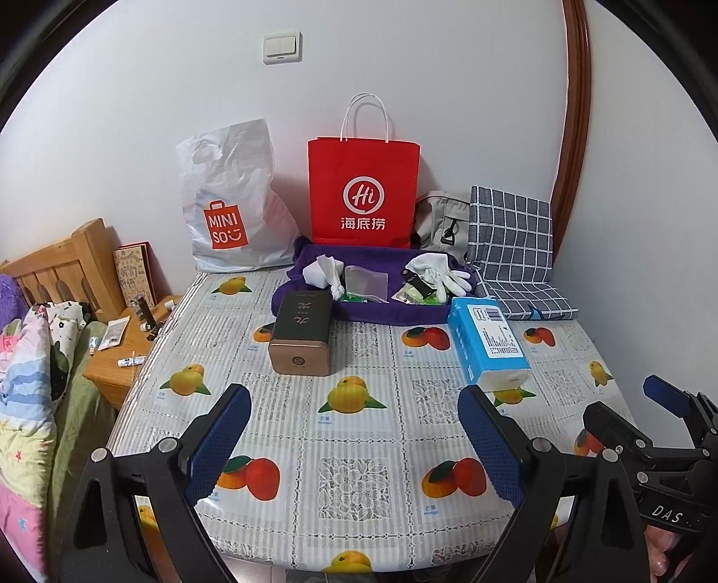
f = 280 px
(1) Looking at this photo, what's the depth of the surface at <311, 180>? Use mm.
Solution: From where the picture was taken, the surface at <311, 180> is about 523 millimeters away.
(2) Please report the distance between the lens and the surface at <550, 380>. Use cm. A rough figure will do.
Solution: Measured from the camera, the surface at <550, 380> is 38 centimeters away.
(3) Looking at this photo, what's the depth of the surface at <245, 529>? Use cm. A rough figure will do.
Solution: From the viewpoint of this photo, the surface at <245, 529> is 21 centimeters away.
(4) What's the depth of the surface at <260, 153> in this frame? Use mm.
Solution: Seen from the camera, the surface at <260, 153> lies at a depth of 418 millimeters.
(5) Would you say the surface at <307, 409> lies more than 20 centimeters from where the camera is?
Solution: Yes.
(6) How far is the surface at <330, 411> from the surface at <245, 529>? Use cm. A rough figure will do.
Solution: A straight line from the surface at <330, 411> to the surface at <245, 529> would be 19 centimeters long.
